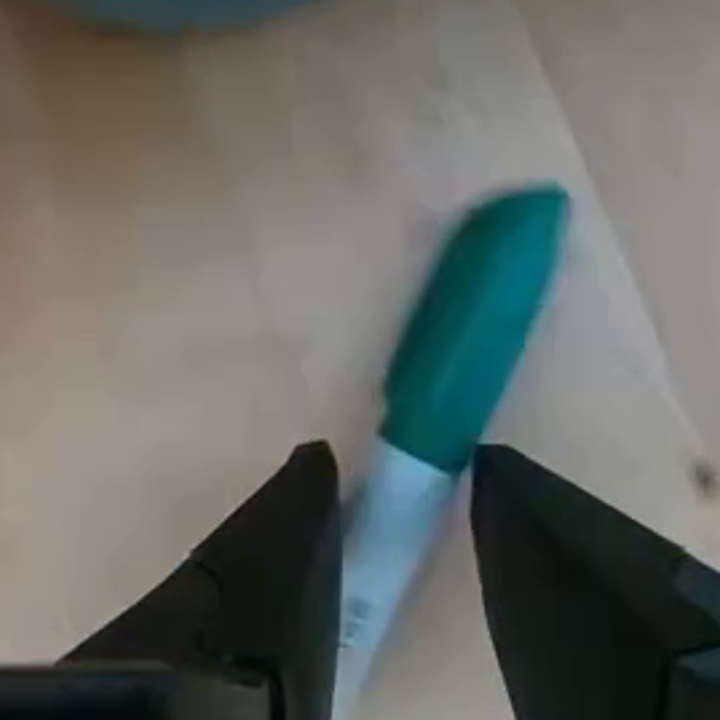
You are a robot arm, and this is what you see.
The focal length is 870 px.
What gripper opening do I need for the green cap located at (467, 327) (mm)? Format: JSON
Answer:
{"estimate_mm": 15}
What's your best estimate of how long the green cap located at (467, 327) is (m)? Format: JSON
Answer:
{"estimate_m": 0.039}
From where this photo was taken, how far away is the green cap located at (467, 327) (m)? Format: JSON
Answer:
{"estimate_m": 0.109}
